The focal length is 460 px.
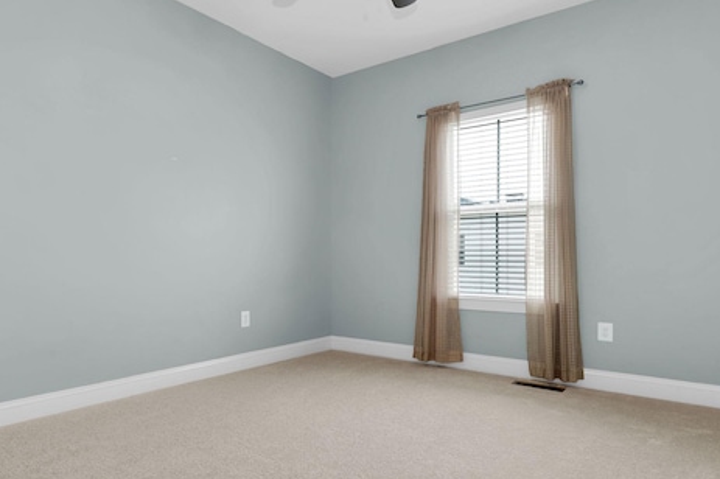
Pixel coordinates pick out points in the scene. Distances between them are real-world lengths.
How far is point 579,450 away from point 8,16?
3481 millimetres

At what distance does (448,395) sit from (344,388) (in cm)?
66

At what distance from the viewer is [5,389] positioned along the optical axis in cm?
215

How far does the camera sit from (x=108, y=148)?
2685 mm

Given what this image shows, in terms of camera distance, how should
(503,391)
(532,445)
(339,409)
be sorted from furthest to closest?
(503,391)
(339,409)
(532,445)

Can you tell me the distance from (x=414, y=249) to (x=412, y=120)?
1109 mm

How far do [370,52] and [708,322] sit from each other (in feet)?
10.1

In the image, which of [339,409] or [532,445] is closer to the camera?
[532,445]

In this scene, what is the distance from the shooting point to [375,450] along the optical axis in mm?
2032

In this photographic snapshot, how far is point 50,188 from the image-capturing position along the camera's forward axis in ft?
7.85

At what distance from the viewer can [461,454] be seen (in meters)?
2.03

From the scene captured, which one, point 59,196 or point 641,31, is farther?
point 641,31

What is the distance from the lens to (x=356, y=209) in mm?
4370

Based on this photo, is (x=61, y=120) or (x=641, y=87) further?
(x=641, y=87)

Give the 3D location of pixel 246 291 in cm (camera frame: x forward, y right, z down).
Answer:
(359, -91, 42)

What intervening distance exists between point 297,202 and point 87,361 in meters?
2.19

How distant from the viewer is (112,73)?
8.97 feet

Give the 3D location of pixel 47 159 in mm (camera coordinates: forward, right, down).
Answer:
(2389, -1712, -439)

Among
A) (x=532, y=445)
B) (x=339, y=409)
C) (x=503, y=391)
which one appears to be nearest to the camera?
(x=532, y=445)

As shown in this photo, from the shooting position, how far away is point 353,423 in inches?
93.4

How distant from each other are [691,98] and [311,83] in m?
2.84

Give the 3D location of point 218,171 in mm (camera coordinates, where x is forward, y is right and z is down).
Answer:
(3408, -1070, -505)

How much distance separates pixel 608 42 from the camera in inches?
132
